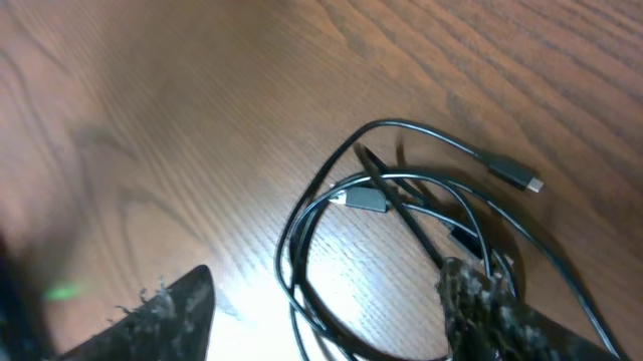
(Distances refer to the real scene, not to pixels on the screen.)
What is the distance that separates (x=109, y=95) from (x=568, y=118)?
370 mm

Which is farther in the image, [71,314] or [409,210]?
[71,314]

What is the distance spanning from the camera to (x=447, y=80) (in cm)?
19.7

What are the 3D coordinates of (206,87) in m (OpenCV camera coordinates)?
(-0.093, -0.076, 0.269)

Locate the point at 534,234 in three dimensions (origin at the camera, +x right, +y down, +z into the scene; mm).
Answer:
(115, 29, 171)

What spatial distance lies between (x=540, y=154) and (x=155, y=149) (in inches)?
11.18

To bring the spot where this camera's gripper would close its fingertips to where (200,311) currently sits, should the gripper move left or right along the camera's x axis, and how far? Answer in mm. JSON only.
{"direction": "left", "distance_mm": 29}

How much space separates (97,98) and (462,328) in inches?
14.60

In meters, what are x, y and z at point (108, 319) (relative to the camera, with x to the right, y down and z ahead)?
(-0.184, 0.123, 0.283)

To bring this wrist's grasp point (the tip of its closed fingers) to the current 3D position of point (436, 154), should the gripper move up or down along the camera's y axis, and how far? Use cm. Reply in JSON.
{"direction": "up", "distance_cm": 4.9}

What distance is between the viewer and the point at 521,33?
0.18 meters

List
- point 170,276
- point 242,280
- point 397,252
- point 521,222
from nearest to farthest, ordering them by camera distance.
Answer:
point 521,222, point 397,252, point 242,280, point 170,276

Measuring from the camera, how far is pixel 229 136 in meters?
0.25

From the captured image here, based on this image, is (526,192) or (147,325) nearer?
(147,325)

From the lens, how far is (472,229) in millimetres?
176

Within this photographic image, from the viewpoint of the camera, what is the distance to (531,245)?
6.75 inches

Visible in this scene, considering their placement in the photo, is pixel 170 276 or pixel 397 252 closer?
pixel 397 252

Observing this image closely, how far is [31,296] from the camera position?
0.33m

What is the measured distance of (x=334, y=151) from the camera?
219mm

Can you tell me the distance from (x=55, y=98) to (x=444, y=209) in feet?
1.33

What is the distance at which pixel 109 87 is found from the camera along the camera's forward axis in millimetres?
317

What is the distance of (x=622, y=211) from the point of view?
0.16 metres

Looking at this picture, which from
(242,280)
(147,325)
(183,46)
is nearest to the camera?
(147,325)

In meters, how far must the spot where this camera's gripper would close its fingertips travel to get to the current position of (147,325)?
0.05

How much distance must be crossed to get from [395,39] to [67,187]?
1.107ft

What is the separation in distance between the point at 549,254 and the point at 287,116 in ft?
0.58

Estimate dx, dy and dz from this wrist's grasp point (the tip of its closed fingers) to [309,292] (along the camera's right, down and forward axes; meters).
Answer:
(-0.005, 0.040, 0.120)
